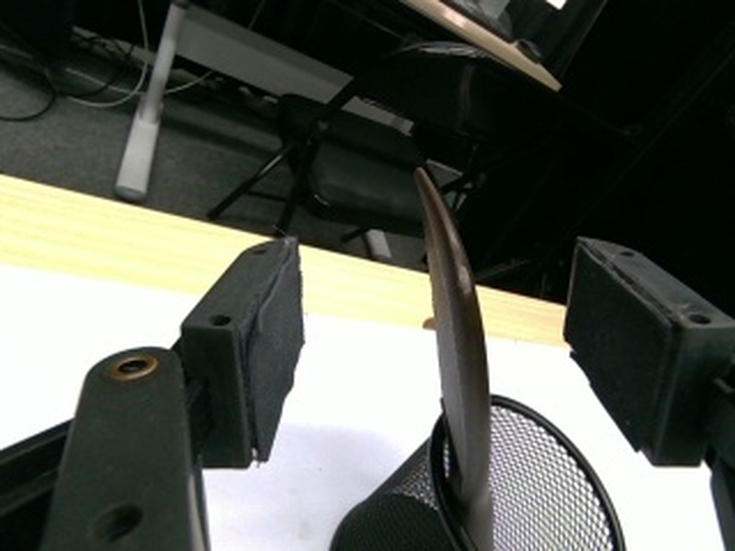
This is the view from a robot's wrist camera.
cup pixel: (543, 487)
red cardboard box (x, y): Can't see any red cardboard box.
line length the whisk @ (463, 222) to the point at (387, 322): Whisk not visible.
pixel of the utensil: (458, 345)
